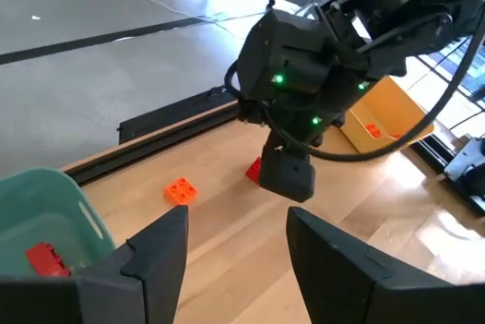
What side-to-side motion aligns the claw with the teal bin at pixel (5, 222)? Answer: 236 millimeters left
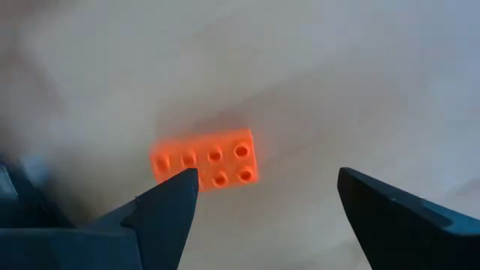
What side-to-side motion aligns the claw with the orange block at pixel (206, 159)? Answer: 32 millimeters left
